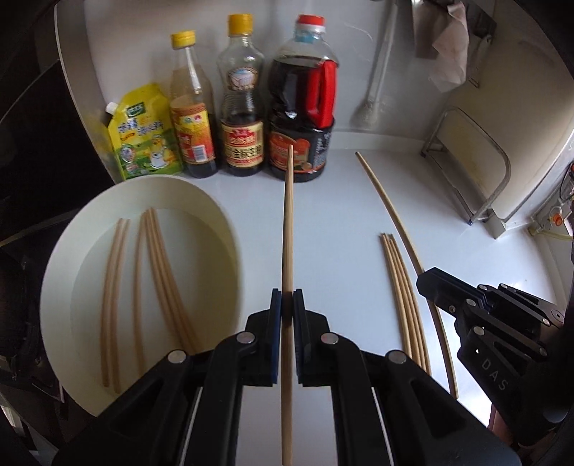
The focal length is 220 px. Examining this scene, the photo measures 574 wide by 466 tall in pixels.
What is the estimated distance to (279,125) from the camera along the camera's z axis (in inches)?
10.91

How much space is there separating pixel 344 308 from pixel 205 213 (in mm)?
206

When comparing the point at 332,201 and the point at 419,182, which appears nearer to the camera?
the point at 332,201

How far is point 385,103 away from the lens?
33.9 cm

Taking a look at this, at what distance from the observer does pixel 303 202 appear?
13.13 inches

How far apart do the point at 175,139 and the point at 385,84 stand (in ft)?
1.29

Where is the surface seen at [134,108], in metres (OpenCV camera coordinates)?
(-0.256, -0.223, 0.254)

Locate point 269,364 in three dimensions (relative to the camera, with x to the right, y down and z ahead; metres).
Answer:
(-0.006, 0.045, 0.069)

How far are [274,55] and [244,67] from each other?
0.159ft

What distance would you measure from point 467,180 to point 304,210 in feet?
1.40

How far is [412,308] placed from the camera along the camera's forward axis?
0.804 feet

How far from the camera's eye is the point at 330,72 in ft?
0.66

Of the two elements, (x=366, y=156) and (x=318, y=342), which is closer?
(x=318, y=342)

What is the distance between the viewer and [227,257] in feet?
0.82

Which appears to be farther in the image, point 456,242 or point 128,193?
point 456,242

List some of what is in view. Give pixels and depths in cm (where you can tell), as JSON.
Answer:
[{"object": "yellow-green pouch", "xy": [144, 133], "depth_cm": 28.8}, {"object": "metal rack", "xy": [466, 169], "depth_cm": 32.3}, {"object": "wooden chopstick", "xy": [288, 222]}, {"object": "white bowl", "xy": [61, 287]}]

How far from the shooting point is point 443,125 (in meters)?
0.35

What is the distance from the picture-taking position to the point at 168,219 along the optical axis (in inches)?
10.67
